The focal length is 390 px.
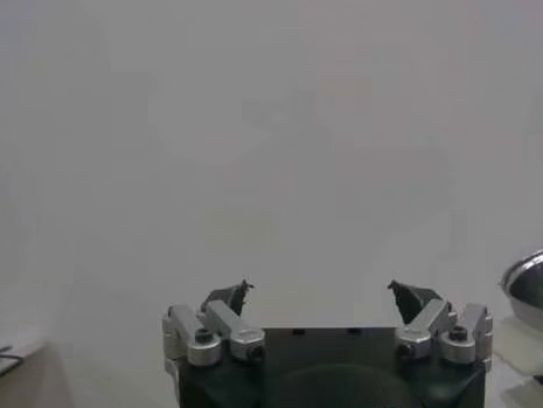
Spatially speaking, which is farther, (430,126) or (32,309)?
(32,309)

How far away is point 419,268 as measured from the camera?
0.627 meters

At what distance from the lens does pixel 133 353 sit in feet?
2.200

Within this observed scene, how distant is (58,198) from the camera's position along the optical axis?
665 mm

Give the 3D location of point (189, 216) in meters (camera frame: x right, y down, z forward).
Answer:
(-0.135, 0.021, 0.651)

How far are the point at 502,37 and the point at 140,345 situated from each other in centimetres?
79.4

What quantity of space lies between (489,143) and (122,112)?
2.006 feet

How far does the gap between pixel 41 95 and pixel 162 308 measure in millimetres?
406

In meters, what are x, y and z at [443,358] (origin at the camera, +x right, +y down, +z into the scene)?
(0.070, 0.062, 0.150)

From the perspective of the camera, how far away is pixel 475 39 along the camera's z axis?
604 millimetres

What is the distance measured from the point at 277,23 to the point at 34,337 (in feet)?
2.189

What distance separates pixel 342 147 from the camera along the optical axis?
0.626 meters

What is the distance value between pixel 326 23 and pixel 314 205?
0.296 metres

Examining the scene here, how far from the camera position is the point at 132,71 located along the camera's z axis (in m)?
0.646

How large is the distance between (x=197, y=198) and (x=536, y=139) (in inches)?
22.53

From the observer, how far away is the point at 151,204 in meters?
0.654

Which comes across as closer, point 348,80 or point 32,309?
point 348,80

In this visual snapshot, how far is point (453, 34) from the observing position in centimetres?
60.6

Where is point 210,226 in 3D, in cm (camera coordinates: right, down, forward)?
(-10.0, 3.7, 64.9)

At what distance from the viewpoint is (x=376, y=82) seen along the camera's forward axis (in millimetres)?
618

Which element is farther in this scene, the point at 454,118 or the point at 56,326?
the point at 56,326
